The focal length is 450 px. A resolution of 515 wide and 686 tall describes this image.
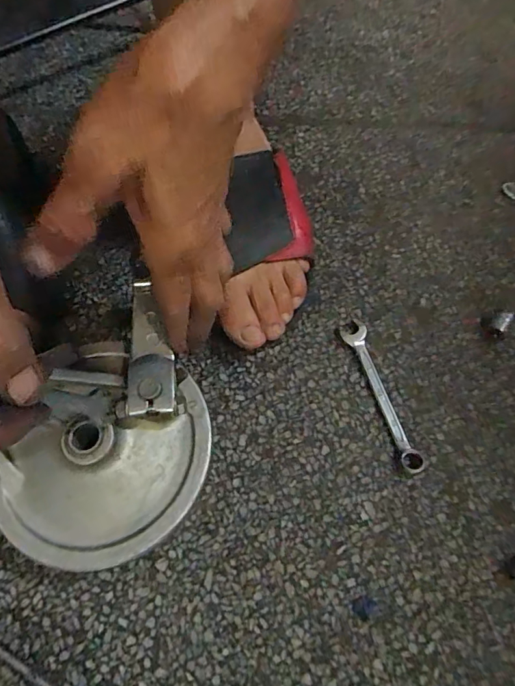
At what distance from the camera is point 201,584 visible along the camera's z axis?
0.908ft

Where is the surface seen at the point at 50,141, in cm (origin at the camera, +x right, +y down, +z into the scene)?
(-20.0, -19.5, 43.2)

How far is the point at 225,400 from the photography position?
1.057 feet

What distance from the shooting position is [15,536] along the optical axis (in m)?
0.246

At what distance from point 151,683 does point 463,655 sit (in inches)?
7.17

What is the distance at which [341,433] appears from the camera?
0.312m

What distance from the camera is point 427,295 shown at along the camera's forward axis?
355 millimetres

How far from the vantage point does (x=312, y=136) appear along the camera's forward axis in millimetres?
424

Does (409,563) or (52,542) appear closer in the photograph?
(52,542)

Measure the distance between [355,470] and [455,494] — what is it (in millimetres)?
68

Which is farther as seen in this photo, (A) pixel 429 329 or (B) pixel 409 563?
(A) pixel 429 329

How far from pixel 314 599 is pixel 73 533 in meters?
0.148

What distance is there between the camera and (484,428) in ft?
1.036

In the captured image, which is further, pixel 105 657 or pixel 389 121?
pixel 389 121

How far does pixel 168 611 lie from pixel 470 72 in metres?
0.566

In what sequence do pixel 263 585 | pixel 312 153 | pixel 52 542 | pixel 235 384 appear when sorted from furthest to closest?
pixel 312 153 → pixel 235 384 → pixel 263 585 → pixel 52 542

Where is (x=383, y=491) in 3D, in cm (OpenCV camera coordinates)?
(8.4, 9.9, 29.7)

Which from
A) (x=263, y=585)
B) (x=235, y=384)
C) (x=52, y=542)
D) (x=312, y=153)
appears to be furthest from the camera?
(x=312, y=153)

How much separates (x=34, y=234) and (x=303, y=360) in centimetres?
20.3

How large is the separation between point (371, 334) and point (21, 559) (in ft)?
0.926

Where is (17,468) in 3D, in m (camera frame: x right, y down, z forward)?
(-0.140, 0.073, 0.260)

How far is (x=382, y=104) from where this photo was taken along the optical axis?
44.2 centimetres

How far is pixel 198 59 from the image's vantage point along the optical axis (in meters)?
0.153
